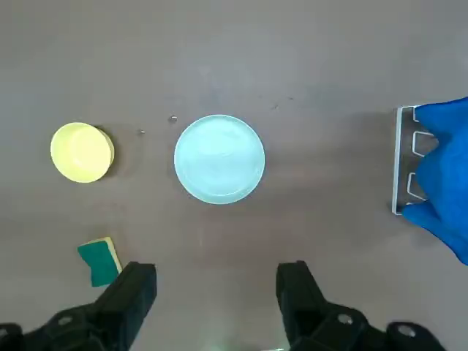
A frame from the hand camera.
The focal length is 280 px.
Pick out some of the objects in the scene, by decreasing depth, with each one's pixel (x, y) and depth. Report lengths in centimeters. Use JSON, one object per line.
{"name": "green sponge", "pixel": [99, 254], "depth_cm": 61.7}
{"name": "light blue plate", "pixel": [219, 159], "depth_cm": 58.9}
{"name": "yellow cup", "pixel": [81, 152], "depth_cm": 58.8}
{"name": "blue cloth", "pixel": [442, 174], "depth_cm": 43.5}

